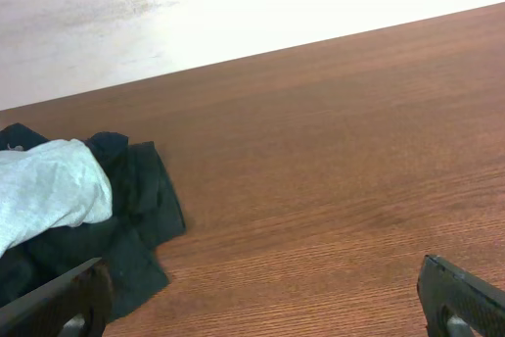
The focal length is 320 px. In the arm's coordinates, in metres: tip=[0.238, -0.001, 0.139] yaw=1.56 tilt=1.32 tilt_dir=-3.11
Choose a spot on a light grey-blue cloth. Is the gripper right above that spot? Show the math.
Light grey-blue cloth: pixel (38, 189)
Where the gripper would land: below the picture
Error right in the picture ~ -0.211 m
Error up in the picture ~ 0.139 m
Picture right, in the arm's axes = (cos(yaw), sin(yaw)) = (cos(1.56), sin(1.56)) = (0.011, 1.000)
Picture up, in the arm's axes = (-sin(yaw), cos(yaw)) = (-1.000, 0.011)
Move = error right * picture right + error up * picture up = -0.211 * (0.011, 1.000) + 0.139 * (-1.000, 0.011) = (-0.141, -0.209) m
New position = tip + move = (0.238, -0.001) + (-0.141, -0.209) = (0.097, -0.210) m
Distance to move = sqrt((-0.141)**2 + (-0.209)**2) = 0.252 m
Lined up (within 0.02 m)? 0.252 >= 0.02, so no
